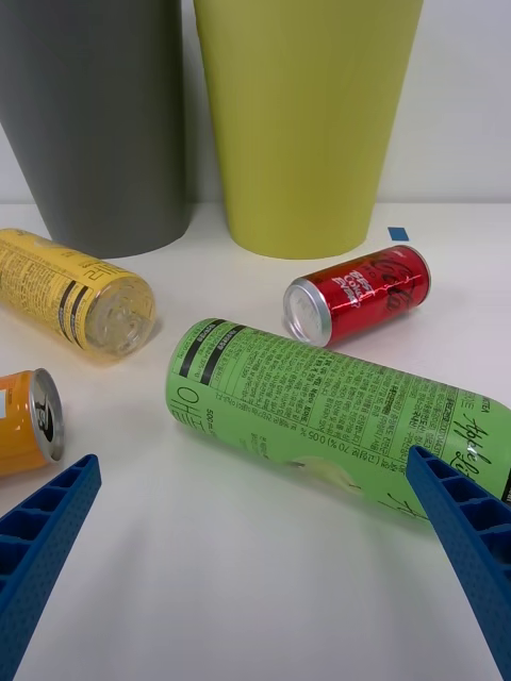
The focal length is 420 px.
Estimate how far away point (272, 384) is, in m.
0.194
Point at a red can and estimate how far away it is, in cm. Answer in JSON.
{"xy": [357, 294], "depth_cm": 28.7}
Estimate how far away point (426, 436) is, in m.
0.168
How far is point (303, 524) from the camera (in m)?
0.201
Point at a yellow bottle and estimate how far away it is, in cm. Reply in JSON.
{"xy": [72, 300], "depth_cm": 26.8}
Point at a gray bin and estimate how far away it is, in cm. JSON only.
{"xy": [101, 117], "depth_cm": 35.0}
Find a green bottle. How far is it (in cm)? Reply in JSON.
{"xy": [334, 404], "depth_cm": 18.3}
